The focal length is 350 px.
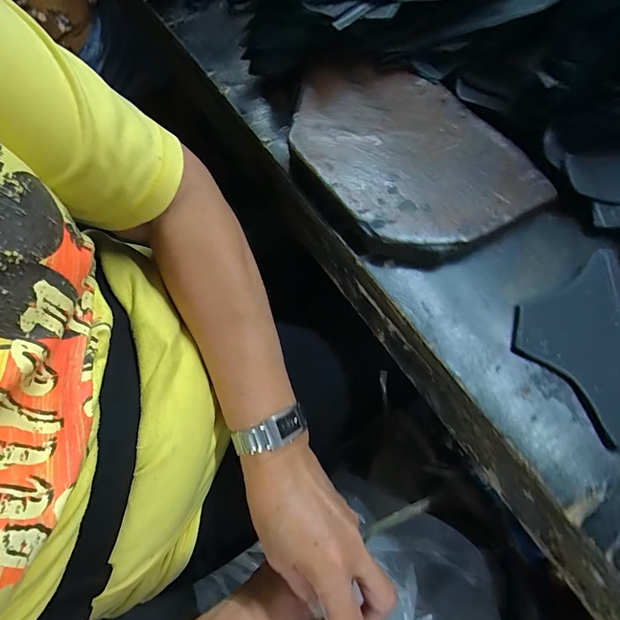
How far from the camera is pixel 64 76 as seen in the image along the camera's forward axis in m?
0.189

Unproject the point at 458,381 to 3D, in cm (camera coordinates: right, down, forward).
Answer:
(10.6, 5.1, 24.9)

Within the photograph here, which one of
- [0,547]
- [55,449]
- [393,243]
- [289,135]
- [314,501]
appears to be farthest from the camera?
[289,135]

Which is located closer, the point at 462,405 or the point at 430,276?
the point at 462,405

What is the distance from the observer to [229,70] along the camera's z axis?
42.3 centimetres

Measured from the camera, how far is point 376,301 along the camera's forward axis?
11.91 inches

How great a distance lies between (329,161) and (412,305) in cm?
15.5

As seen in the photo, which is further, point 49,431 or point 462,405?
point 462,405

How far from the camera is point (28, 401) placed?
0.561 ft

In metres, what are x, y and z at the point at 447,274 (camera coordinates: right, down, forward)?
(0.114, -0.029, 0.290)

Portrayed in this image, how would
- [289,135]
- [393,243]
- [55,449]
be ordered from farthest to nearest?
[289,135] → [393,243] → [55,449]

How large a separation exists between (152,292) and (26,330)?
0.104 m

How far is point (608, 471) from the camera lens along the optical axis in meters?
0.222

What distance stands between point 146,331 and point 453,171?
284 mm

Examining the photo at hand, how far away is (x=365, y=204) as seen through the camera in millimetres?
300

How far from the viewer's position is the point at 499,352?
0.258 m

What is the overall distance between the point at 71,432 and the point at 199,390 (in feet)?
0.299

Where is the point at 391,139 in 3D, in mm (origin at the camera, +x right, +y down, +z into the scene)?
(78, -161, 331)

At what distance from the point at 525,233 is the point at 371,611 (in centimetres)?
30.6

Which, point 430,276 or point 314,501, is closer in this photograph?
point 314,501

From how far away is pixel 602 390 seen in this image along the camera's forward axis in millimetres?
242

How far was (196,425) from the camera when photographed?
0.249m

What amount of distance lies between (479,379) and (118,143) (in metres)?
0.281
